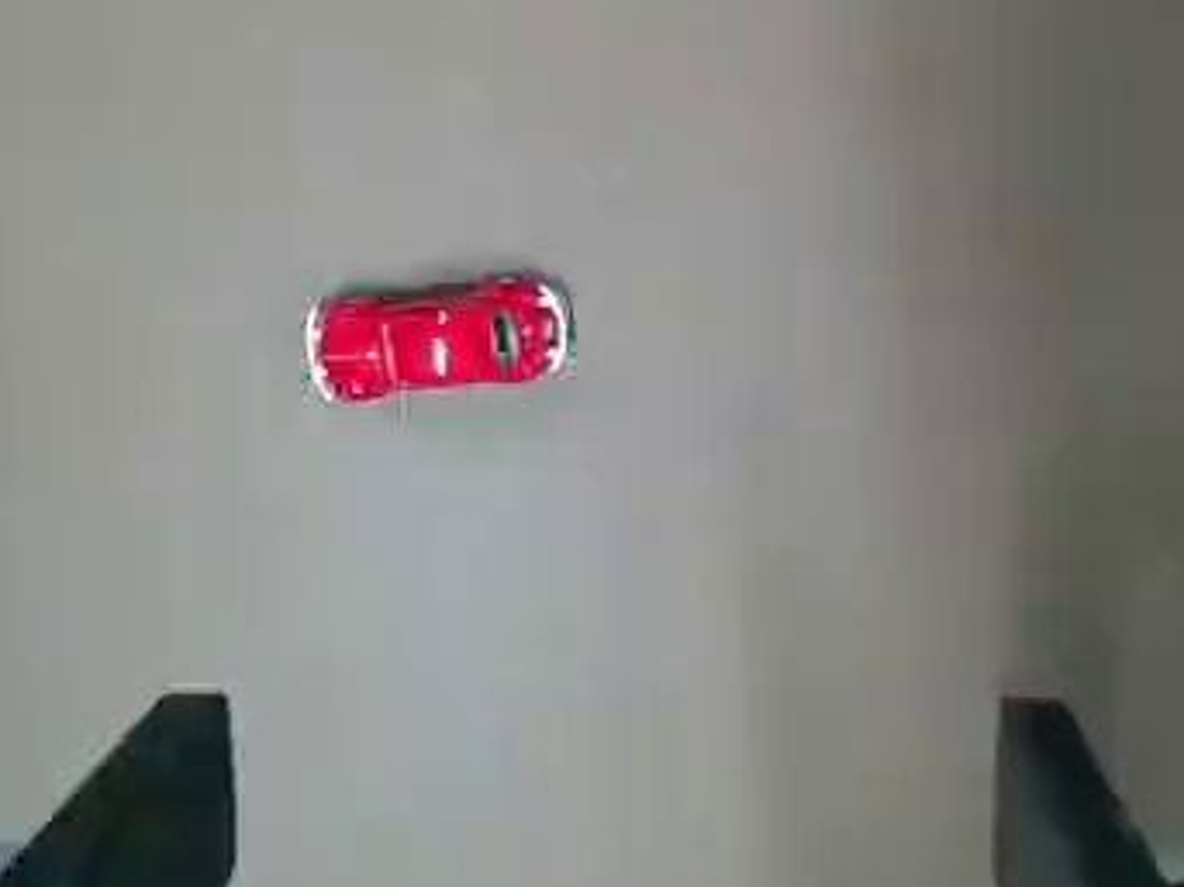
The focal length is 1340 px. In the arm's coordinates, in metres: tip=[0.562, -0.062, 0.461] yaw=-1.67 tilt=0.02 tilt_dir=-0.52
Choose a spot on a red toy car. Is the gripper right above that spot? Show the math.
Red toy car: pixel (498, 329)
Spot straight below the gripper: (683, 289)
Gap right in the image ≈ -0.081 m
Gap up in the image ≈ -0.014 m
Image right, in the arm's axes = (cos(yaw), sin(yaw)) = (cos(-1.67), sin(-1.67)) = (-0.099, -0.995)
Image up, in the arm's axes = (-sin(yaw), cos(yaw)) = (0.995, -0.099)
Move = gap right · image right + gap up · image up = -0.081 · (-0.099, -0.995) + (-0.014) · (0.995, -0.099) = (-0.006, 0.082) m
New position = tip + move = (0.562, -0.062) + (-0.006, 0.082) = (0.556, 0.020) m
Distance to move = √((-0.006)² + 0.082²) = 0.082 m
Lined up (within 0.02 m)? 0.082 ≥ 0.02, so no
